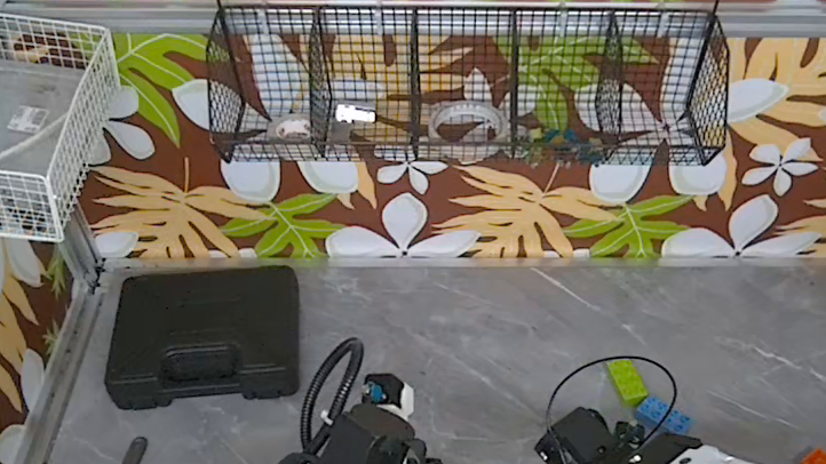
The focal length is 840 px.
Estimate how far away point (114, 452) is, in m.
1.029
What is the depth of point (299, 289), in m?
1.172
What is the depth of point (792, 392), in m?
1.099
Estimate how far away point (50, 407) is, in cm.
112.9
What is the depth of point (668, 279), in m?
1.224
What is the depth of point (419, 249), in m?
1.249
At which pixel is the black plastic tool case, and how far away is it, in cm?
(231, 336), 107.1 cm
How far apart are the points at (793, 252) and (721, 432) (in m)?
0.370
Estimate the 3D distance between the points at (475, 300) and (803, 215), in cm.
49.1
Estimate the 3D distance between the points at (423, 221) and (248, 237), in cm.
26.2
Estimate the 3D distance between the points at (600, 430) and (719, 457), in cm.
13.2
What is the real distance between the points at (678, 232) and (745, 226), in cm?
9.5
